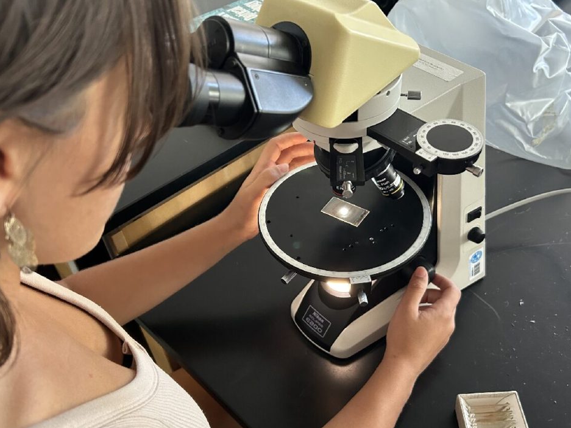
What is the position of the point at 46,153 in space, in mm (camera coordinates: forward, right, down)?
(412, -175, -45)

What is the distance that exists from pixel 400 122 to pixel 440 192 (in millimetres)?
176

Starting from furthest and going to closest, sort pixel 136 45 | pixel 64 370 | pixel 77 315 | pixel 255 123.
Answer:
pixel 77 315, pixel 64 370, pixel 255 123, pixel 136 45

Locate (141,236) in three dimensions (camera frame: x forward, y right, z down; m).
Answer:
(1.01, -0.26, 0.04)

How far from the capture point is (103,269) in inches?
34.3

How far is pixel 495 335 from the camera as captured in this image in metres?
0.78

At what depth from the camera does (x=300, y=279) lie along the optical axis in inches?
35.5

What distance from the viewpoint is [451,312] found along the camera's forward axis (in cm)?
73

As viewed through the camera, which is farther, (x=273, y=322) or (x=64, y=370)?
(x=273, y=322)

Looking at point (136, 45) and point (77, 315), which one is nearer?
point (136, 45)

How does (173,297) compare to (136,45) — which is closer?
(136,45)

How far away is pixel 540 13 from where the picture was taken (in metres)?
1.10

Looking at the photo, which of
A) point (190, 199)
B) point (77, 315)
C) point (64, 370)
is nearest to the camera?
point (64, 370)

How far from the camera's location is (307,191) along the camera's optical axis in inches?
31.0

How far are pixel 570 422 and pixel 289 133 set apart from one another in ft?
2.01

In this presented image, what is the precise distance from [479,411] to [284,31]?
1.71ft

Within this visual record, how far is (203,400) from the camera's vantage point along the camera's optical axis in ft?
3.24

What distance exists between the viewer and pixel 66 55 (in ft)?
1.19

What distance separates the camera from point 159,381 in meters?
0.67

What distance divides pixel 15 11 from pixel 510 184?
890mm

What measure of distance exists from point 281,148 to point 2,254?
51cm

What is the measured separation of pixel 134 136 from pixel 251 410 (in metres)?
0.43

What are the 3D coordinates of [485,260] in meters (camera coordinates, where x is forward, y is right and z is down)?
(0.88, 0.33, 0.08)
